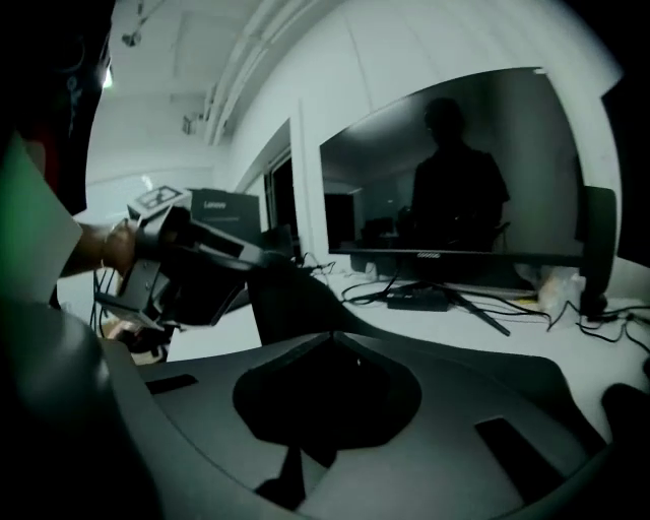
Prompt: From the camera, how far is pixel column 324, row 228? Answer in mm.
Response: 811 millimetres

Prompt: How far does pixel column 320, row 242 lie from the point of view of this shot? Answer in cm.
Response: 85.3 centimetres

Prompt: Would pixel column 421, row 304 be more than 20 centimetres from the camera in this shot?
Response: yep

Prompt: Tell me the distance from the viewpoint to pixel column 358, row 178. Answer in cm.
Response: 36.7 centimetres

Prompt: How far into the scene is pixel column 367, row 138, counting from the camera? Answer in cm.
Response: 31.9 centimetres

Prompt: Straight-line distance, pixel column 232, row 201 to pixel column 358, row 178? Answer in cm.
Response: 61.9 centimetres

